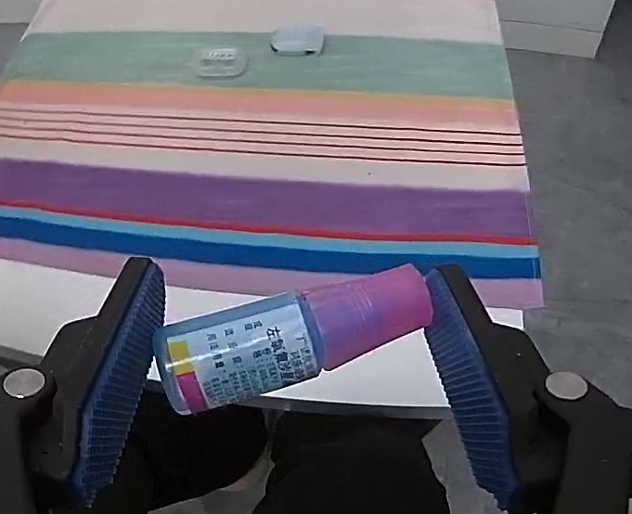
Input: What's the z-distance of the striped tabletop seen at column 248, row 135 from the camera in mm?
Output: 517 mm
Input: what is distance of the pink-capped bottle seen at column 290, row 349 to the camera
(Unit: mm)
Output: 113 mm
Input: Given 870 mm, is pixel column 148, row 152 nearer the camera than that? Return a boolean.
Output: true
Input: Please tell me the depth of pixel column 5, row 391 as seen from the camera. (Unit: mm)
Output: 73 mm
